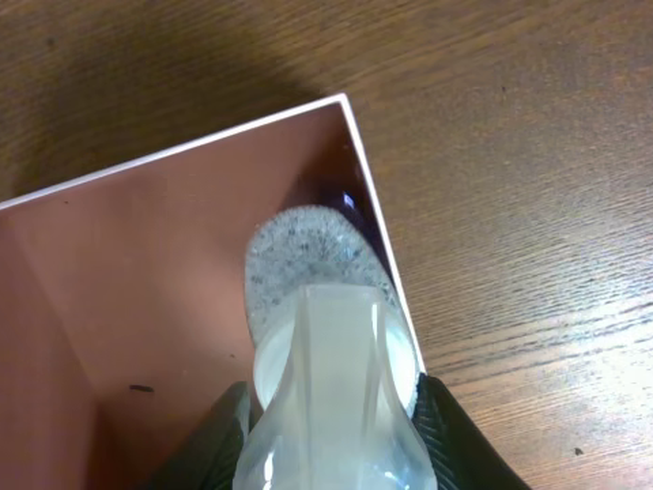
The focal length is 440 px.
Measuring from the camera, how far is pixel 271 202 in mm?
229

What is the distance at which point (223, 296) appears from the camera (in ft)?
0.801

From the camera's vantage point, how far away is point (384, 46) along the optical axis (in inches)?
8.22

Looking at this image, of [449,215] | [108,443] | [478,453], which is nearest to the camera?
[478,453]

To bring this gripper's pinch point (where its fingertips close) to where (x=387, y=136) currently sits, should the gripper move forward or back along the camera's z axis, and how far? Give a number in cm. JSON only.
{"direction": "forward", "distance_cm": 12.5}

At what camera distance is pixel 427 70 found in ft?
0.692

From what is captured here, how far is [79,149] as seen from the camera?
225mm

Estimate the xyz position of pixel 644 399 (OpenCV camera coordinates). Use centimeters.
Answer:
(18.3, 8.9, 25.6)

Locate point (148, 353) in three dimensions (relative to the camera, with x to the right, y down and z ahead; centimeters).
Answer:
(-10.4, 6.3, 25.5)

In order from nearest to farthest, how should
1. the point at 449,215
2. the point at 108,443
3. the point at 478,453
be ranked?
the point at 478,453 → the point at 449,215 → the point at 108,443

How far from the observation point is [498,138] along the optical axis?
21.9 centimetres

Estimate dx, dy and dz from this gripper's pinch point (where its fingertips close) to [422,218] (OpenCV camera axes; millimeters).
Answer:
(52, -48, 136)

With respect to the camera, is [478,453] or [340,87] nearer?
[478,453]

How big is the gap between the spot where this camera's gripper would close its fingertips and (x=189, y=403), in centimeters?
19.6

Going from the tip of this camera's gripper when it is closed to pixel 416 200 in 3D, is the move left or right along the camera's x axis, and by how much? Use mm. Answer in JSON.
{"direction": "right", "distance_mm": 49}

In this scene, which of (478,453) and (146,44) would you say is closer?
(478,453)

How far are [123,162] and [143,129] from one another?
0.82 inches

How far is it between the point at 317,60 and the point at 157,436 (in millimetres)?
238

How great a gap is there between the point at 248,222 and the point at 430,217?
9.5 cm

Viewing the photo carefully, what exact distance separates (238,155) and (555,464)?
10.28 inches

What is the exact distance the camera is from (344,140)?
0.219m

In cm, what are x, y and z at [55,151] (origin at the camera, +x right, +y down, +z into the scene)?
(-14.2, -4.9, 22.6)

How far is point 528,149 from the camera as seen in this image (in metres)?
0.220

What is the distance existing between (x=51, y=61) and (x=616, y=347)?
335mm

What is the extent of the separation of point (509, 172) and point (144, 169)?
186mm

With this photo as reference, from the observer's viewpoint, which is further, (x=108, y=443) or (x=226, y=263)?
(x=108, y=443)

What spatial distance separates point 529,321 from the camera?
0.245 meters
